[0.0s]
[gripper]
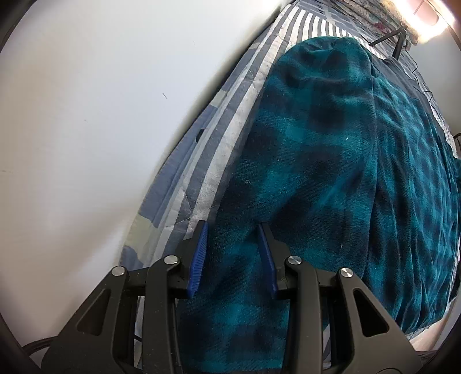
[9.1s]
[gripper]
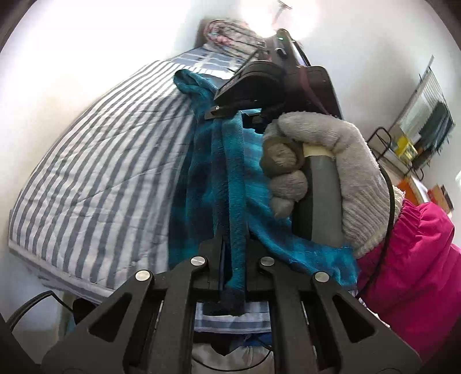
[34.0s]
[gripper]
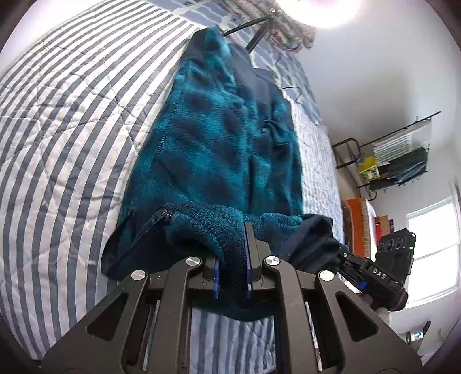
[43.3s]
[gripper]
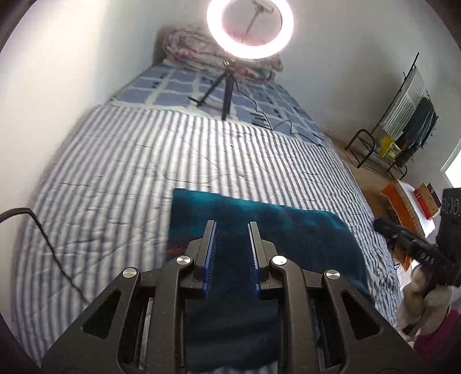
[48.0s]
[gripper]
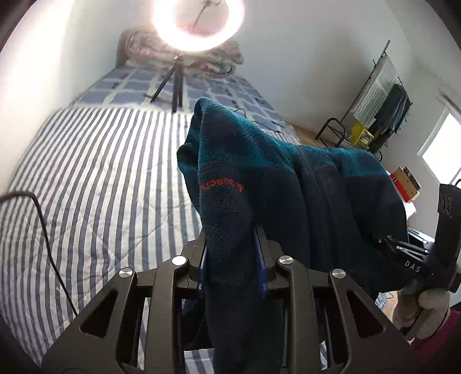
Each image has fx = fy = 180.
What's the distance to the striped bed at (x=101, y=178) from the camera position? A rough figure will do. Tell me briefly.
Somewhere near 28 centimeters.
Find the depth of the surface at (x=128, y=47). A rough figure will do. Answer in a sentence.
The surface at (x=128, y=47) sits about 65 centimeters away.
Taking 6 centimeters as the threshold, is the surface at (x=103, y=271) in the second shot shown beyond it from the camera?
yes
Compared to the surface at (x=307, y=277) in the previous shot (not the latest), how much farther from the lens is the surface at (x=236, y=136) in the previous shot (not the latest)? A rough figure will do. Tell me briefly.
About 44 centimeters.
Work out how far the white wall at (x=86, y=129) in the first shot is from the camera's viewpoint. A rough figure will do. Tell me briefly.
Somewhere near 6 centimeters.
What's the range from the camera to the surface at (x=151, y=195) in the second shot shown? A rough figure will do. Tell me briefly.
22 centimeters or so.
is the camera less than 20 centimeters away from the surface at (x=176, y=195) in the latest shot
no
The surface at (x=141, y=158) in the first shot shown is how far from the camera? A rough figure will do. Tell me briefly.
Around 12 centimeters.
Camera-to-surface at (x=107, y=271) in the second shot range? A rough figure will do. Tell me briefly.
Estimated at 14 centimeters.
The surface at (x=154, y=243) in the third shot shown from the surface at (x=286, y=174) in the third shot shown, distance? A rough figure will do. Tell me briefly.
~24 centimeters
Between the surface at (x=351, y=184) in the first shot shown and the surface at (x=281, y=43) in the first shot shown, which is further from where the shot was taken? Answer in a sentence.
The farther one is the surface at (x=281, y=43) in the first shot shown.
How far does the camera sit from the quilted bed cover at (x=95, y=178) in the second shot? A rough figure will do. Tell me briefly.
Looks like 21 centimeters.
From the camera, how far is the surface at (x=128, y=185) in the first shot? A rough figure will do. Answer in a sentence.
I'd estimate 12 centimeters.
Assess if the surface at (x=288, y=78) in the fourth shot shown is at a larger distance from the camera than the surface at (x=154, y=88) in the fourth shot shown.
yes
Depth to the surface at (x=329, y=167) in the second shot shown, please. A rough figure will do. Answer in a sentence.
The depth is 11 centimeters.
